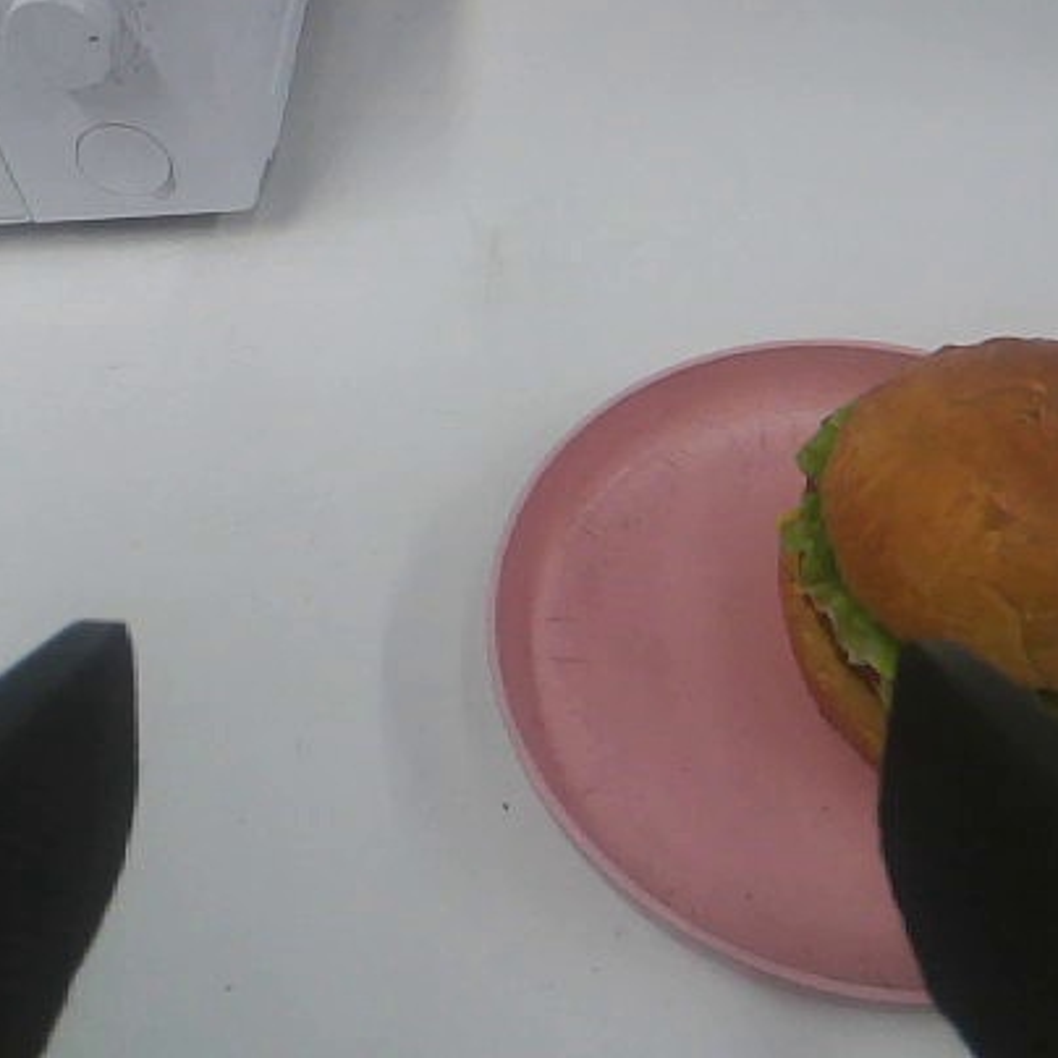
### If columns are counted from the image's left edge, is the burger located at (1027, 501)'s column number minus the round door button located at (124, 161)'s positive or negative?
Positive

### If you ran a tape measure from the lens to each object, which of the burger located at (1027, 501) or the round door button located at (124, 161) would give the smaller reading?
The burger

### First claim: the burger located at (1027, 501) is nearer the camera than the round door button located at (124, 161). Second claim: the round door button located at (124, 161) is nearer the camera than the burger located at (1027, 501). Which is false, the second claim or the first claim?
The second claim

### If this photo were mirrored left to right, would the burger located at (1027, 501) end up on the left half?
Yes

